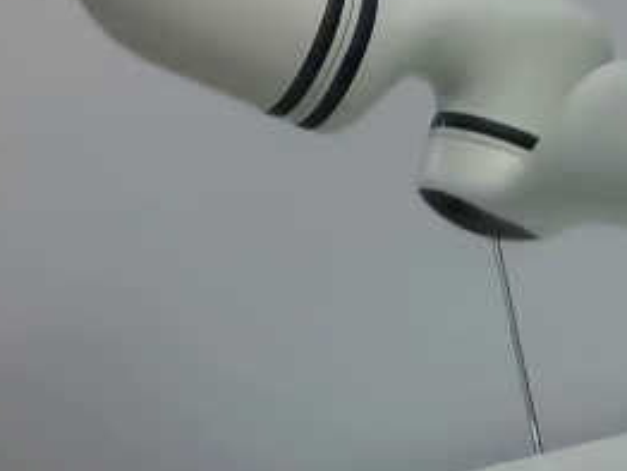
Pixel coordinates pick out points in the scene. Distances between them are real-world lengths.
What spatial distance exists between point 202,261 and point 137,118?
92 mm

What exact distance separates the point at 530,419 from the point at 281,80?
16.81 inches

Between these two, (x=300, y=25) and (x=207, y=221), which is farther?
(x=207, y=221)

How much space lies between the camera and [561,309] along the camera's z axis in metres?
0.88

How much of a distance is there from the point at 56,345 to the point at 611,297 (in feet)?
1.10

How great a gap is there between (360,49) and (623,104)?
0.10 metres

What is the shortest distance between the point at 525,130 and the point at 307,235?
366mm

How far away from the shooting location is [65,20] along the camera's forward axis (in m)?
0.86

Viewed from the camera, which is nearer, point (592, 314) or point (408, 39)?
point (408, 39)

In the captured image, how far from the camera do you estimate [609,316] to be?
2.875 feet

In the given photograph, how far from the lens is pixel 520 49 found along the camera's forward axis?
20.67 inches

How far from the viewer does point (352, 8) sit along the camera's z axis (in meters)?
0.52

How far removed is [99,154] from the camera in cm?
87.4

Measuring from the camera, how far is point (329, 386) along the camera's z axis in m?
0.89

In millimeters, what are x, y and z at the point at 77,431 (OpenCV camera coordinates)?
(-140, 118, 892)

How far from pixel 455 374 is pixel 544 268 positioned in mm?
85

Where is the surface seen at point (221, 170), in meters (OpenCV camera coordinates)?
(-0.054, -0.038, 0.874)

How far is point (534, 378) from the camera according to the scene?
0.88m

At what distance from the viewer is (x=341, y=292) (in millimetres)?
881

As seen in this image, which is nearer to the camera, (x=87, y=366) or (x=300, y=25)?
(x=300, y=25)

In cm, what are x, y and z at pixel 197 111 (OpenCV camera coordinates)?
(-6.7, -7.3, 87.0)
